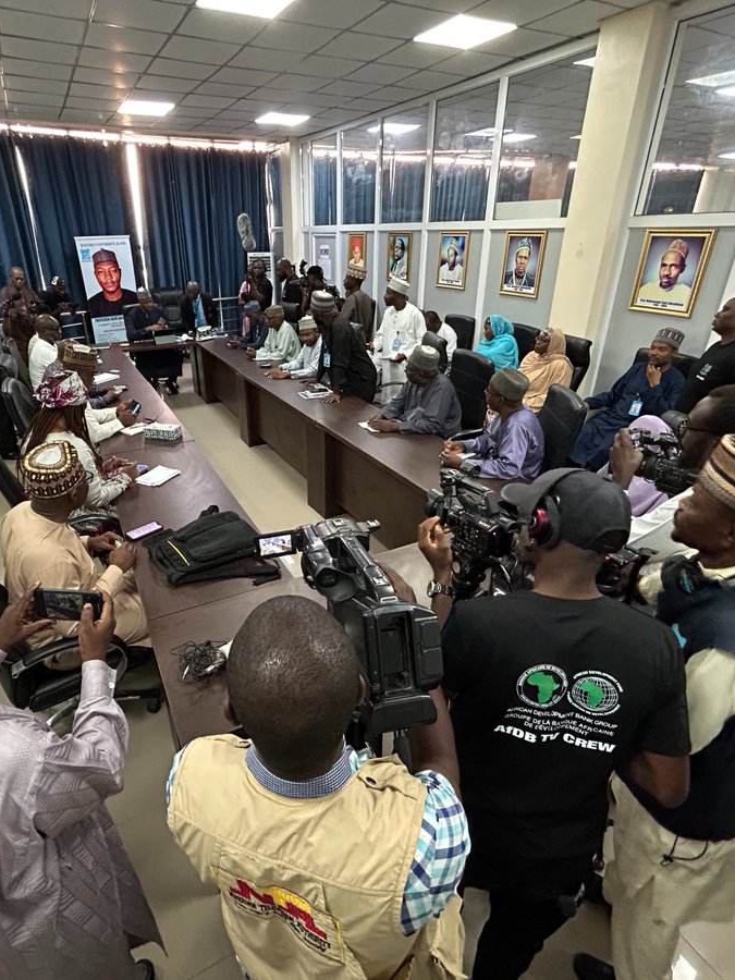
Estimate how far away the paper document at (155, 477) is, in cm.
290.0
